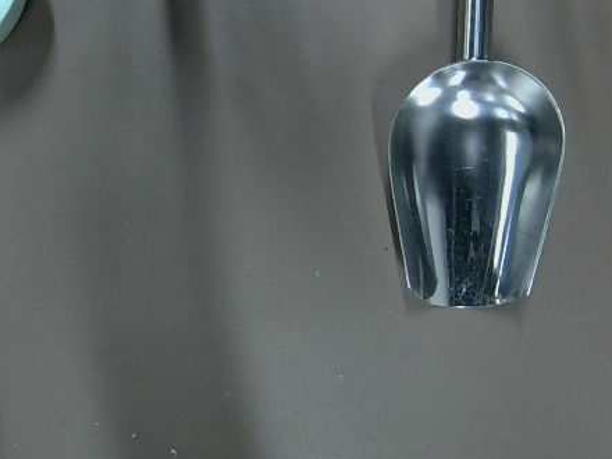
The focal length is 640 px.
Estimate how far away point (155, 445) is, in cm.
39.8
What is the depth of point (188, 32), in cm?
42.3
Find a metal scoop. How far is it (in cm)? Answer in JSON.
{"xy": [476, 146], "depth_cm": 36.7}
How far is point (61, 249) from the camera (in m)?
0.416
